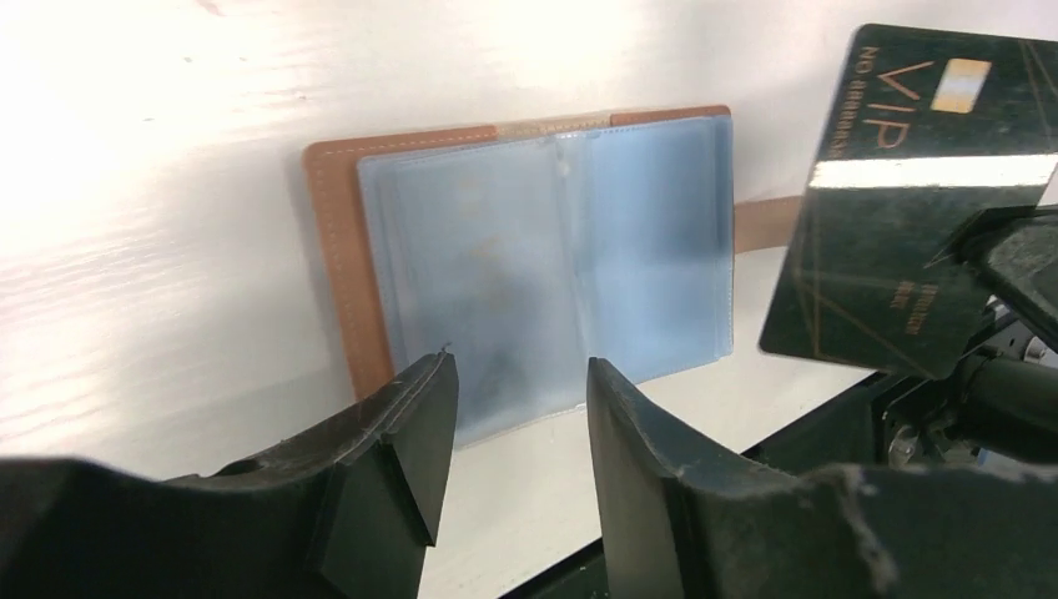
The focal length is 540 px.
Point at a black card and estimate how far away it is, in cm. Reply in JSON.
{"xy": [897, 187], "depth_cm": 13.3}
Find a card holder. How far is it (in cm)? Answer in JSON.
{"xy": [537, 262], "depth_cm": 18.2}
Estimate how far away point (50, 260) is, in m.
0.125
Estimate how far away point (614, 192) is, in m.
0.191
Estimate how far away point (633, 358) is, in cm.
20.8
